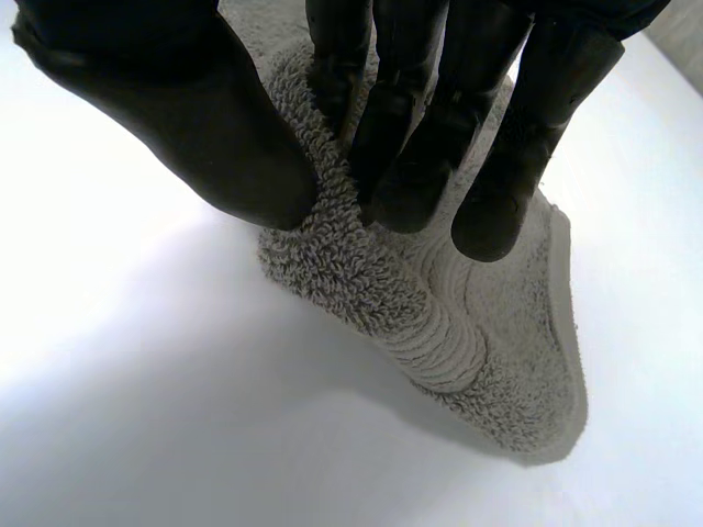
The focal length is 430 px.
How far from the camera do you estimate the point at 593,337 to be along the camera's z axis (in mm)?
304

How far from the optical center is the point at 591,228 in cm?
34.6

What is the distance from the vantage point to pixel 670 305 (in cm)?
34.0

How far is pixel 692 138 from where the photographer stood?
469mm

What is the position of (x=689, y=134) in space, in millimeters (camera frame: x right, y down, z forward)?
(376, -138, 472)

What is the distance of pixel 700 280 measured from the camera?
0.364 metres

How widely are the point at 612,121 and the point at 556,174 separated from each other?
0.128 meters

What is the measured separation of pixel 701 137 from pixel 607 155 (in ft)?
0.592

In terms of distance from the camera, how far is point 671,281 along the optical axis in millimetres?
352

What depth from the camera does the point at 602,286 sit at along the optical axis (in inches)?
12.80

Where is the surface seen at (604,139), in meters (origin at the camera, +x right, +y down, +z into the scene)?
(0.242, -0.113, 0.403)

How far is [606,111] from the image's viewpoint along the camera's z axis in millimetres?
429

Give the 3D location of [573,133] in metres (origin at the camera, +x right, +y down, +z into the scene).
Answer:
(0.206, -0.115, 0.391)

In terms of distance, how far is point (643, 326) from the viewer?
0.324 meters
